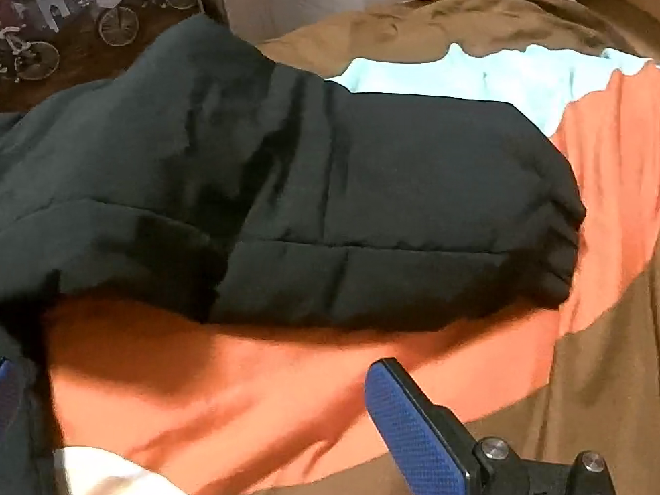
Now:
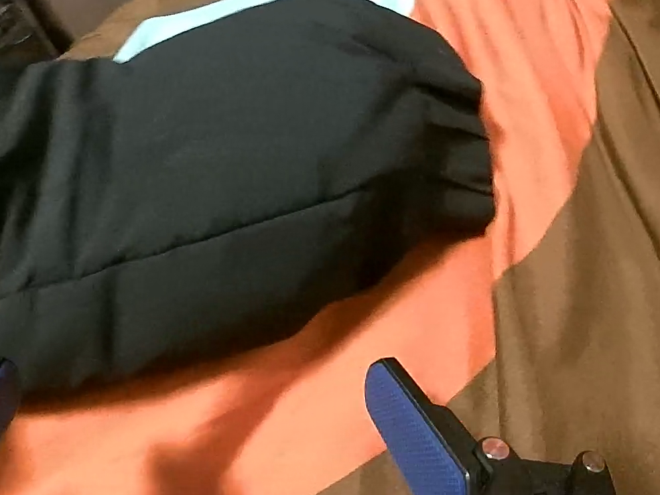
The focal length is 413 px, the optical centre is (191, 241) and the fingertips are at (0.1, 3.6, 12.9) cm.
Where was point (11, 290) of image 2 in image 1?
[264, 237]
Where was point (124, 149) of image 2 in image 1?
[358, 166]
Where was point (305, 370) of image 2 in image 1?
[432, 357]
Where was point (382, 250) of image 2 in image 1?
[501, 296]
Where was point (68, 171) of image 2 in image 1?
[324, 167]
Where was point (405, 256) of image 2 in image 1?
[509, 305]
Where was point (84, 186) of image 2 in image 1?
[332, 182]
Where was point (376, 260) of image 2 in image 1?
[495, 301]
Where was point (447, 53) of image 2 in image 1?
[571, 181]
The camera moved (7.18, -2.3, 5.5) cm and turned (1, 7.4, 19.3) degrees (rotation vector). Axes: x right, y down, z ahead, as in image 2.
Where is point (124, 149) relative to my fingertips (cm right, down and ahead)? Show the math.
In image 1: (358, 166)
Lens distortion: too large to triangulate
Estimated depth: about 15.1 cm
Right of the camera = (x - centre x) * depth / focal length = (124 - 191) * 15.1 / 413 = -2.4 cm
Down from the camera = (y - centre y) * depth / focal length = (149 - 241) * 15.1 / 413 = -3.4 cm
Offset = (right, down, depth) - fingertips = (-2.4, -3.4, 15.1) - (0.1, 3.6, 12.9) = (-2.5, -7.0, 2.2) cm
If I closed now, would that point be between the fingertips? no
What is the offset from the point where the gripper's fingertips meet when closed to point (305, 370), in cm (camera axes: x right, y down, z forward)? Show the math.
In image 1: (432, 357)
Lens distortion: too large to triangulate
Estimated depth: about 14.0 cm
Right of the camera: about 4.1 cm
Down from the camera: about 4.7 cm
Offset = (right, down, depth) - fingertips = (4.1, 4.7, 14.0) - (0.1, 3.6, 12.9) = (4.0, 1.1, 1.1) cm
If I closed now, would that point be between the fingertips? maybe
